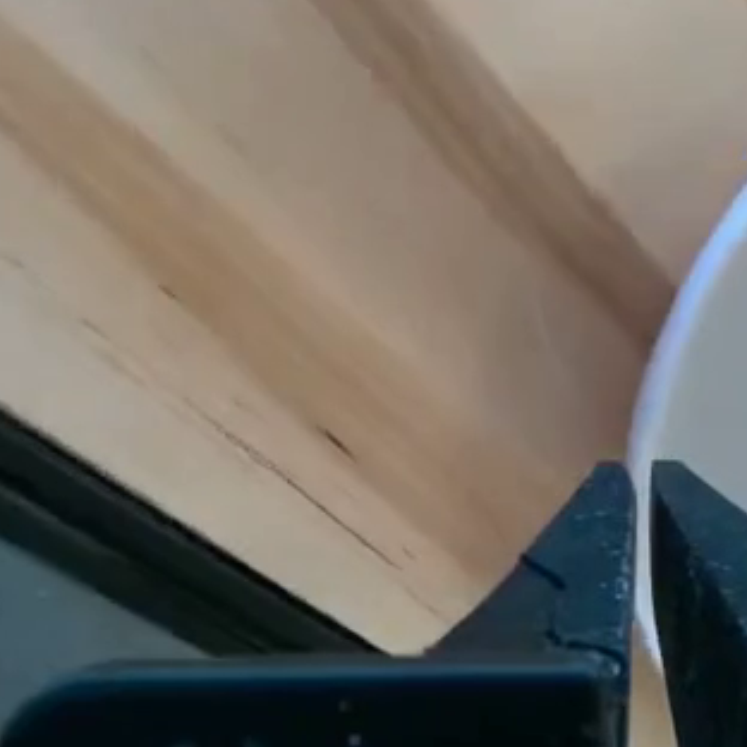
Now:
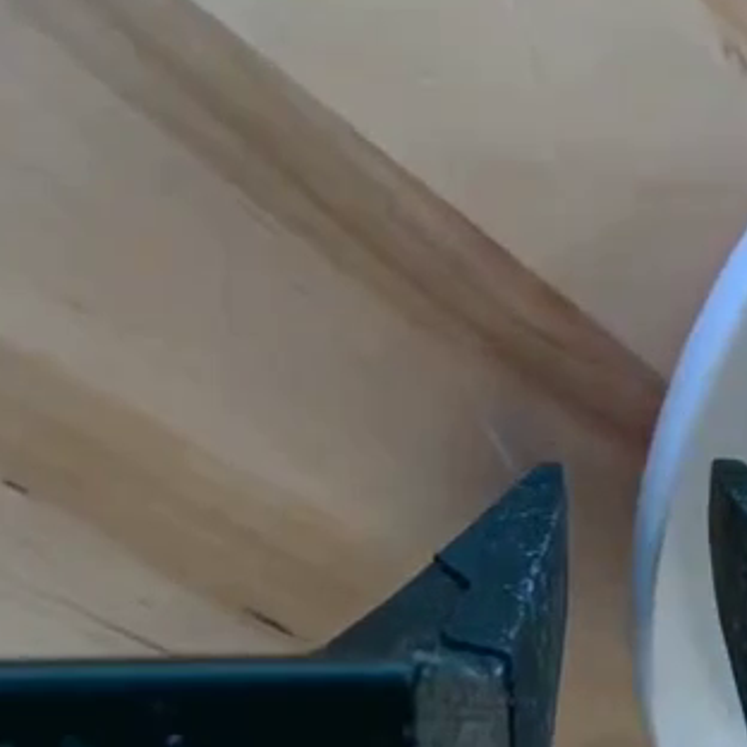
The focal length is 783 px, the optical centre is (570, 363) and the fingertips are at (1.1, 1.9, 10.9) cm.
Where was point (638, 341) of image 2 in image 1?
[654, 249]
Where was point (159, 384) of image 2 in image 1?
[291, 226]
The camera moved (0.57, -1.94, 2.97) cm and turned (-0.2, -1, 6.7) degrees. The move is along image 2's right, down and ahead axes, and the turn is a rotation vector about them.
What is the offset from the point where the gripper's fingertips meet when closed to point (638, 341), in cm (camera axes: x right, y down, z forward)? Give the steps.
Match in image 1: (654, 249)
Lens distortion: small
Without the rotation = (654, 249) rotated by (0.2, 1, -6.7) degrees = (654, 236)
Shift in y = 236 - 341 = -105 px
Pixels from centre = 236 - 363 = -127 px
Depth = (focal length * move down - pixels from centre * move ahead) / shift = (783 * (-1.94) - (-127) * 2.97) / (-105) = (-1519.02 - (-377.19)) / (-105) = -1141.83 / (-105) = 10.9 cm
Right of the camera = (x - centre x) * depth / focal length = (638 - 570) * 10.9 / 783 = 0.9 cm
Down from the camera = (y - centre y) * depth / focal length = (341 - 363) * 10.9 / 783 = -0.3 cm
From the fingertips = (right, down, depth) - fingertips = (0.9, -0.3, 10.9) - (1.1, 1.9, 10.9) = (-0.2, -2.2, 0.0) cm
Between the fingers? no
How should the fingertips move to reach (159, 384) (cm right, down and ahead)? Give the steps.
Match in image 1: (291, 226)
Lens distortion: small
Without the rotation = (291, 226) rotated by (0.2, 1, -6.7) degrees = (292, 257)
Shift in x = 292 - 159 = 133 px
Pixels from centre = 292 - 570 = -278 px
Depth = (focal length * move right - pixels from centre * move ahead) / shift = (783 * 0.57 - (-278) * 2.97) / 133 = (446.31 - (-825.66)) / 133 = 1271.97 / 133 = 9.6 cm
Right of the camera = (x - centre x) * depth / focal length = (159 - 570) * 9.6 / 783 = -5.0 cm
Down from the camera = (y - centre y) * depth / focal length = (384 - 363) * 9.6 / 783 = 0.3 cm
From the fingertips = (right, down, depth) - fingertips = (-5.0, 0.3, 9.6) - (1.1, 1.9, 10.9) = (-6.1, -1.6, -1.3) cm
Between the fingers? no
